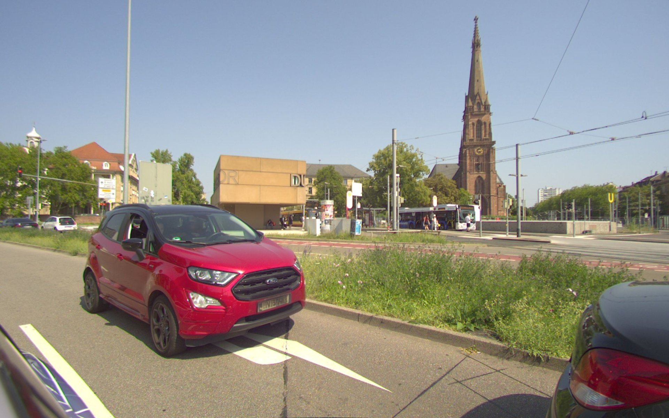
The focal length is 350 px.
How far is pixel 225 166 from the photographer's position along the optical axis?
35.3 m

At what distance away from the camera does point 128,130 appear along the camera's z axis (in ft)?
45.8

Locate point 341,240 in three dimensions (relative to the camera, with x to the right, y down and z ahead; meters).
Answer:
(0.76, 1.91, 21.06)

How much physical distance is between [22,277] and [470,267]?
10.5 m

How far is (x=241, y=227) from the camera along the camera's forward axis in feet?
16.8

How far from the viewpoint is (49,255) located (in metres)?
13.7

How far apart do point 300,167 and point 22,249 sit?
25191mm

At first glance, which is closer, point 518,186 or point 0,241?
point 0,241

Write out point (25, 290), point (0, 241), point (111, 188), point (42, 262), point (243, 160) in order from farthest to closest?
point (111, 188), point (243, 160), point (0, 241), point (42, 262), point (25, 290)

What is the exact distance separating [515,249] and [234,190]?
1042 inches

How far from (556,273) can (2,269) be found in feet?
45.4

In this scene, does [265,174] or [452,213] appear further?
[452,213]

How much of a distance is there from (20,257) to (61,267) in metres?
4.93

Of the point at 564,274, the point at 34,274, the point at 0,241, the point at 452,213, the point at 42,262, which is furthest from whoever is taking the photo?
the point at 452,213

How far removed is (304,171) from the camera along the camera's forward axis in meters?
38.3

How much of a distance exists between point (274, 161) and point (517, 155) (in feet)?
75.2

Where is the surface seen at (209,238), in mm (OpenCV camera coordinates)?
(-1885, 472, 5460)

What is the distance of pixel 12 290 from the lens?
6.98 m

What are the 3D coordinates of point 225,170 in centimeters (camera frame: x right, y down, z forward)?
(-1053, -373, 3532)

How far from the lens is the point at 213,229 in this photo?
5.70 m

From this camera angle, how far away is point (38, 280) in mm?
8115

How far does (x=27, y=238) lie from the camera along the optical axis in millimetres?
19489

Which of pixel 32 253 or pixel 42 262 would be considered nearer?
pixel 42 262
